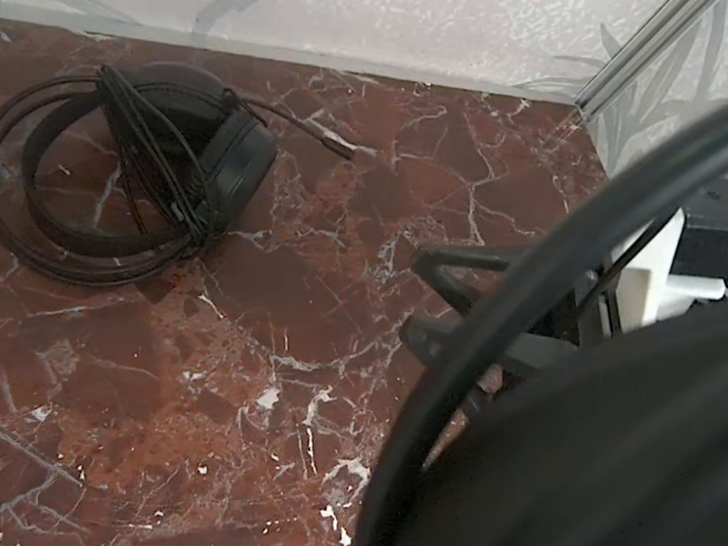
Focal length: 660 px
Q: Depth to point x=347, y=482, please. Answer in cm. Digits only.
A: 56.6
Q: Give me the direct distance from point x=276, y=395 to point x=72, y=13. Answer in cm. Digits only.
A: 42.1
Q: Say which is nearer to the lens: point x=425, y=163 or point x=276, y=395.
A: point x=276, y=395
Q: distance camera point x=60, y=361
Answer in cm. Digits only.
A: 50.9
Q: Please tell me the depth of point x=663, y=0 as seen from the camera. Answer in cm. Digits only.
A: 88.7
